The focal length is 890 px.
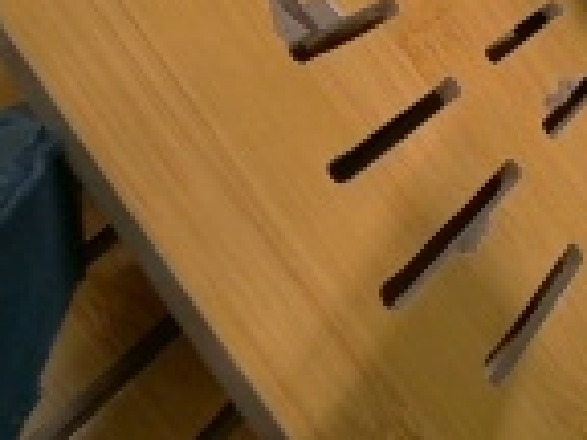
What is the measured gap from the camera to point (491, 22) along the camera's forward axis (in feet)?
0.51

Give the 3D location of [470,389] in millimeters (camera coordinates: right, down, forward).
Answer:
(23, 22, 121)

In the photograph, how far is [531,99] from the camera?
15.3cm

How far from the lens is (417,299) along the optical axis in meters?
0.12

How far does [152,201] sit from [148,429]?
46 millimetres

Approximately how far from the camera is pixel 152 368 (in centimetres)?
12.7

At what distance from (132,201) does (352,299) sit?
39 mm

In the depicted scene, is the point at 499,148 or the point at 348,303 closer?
the point at 348,303

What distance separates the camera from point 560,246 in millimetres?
140

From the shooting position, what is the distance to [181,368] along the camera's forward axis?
129mm

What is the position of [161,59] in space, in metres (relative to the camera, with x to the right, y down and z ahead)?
(-0.017, -0.020, 0.109)

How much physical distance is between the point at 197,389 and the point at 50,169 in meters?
0.05

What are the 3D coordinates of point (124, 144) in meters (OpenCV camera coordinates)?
(-0.017, -0.008, 0.088)

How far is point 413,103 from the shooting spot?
13.5 centimetres

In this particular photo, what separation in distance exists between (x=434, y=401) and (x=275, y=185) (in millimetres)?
34

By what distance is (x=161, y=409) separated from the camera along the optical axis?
12.6 cm

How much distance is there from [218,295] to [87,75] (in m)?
0.03

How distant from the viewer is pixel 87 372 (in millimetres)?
124

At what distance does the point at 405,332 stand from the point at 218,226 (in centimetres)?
2.9
